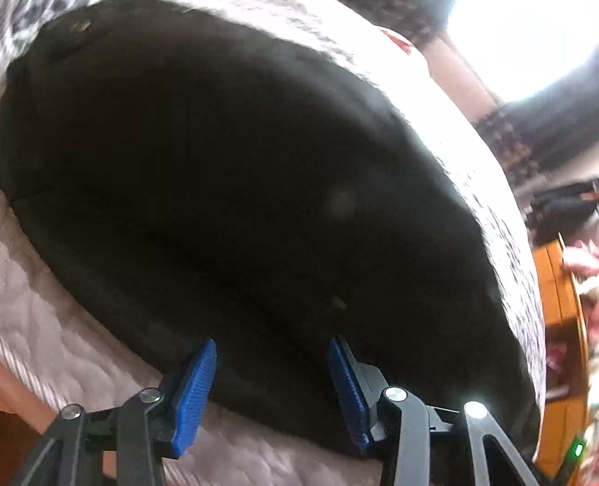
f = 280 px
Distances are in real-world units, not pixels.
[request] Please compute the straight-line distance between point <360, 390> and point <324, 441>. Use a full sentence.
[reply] The distance separating point <360, 390> and point <324, 441> is roughly 4.4 inches.
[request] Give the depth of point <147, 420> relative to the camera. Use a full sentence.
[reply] Looking through the camera, point <147, 420> is about 2.1 inches away.
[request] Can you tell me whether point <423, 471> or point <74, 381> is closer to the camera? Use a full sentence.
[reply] Between point <74, 381> and point <423, 471>, the nearer to the camera turns out to be point <423, 471>.
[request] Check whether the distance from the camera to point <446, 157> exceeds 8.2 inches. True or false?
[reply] true
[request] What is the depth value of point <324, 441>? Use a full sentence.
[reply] From where the picture was taken, point <324, 441> is about 5.9 inches away.
